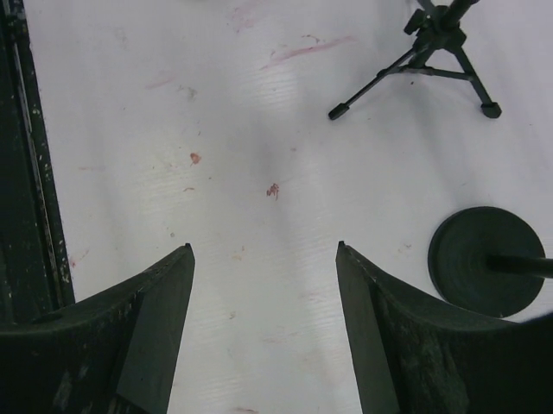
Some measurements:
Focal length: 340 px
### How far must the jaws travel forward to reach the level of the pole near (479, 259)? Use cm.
about 9.6 cm

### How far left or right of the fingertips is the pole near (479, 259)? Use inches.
right by 8.2 in

